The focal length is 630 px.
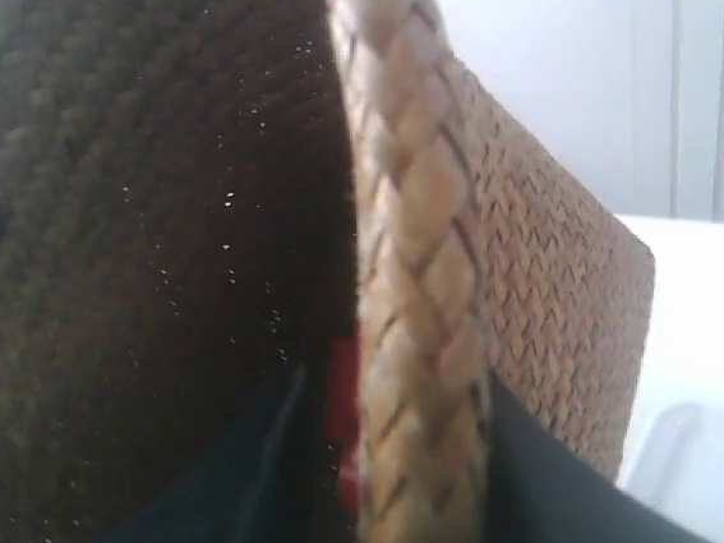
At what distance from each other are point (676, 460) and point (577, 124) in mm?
584

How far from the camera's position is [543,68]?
0.890m

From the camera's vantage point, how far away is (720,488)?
15.22 inches

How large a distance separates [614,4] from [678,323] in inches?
20.15

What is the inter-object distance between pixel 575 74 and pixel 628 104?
0.280 feet

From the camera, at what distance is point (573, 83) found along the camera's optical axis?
2.846 ft

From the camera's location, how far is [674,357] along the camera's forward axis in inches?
18.33

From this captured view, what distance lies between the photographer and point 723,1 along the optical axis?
2.399 ft

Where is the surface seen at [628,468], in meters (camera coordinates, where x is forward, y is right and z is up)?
(0.411, 0.172, -0.126)

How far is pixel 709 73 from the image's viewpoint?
758 millimetres

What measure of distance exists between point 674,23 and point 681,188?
0.207 meters

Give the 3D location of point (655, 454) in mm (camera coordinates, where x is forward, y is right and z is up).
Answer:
(413, 191, -118)

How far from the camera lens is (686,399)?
0.438 meters

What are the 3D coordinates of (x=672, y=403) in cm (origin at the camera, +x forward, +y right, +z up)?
(43.8, 21.5, -9.1)

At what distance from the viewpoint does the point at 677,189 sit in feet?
2.663

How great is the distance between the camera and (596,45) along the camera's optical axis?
0.836 metres

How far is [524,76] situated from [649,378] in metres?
0.583

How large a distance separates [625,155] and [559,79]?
0.462ft
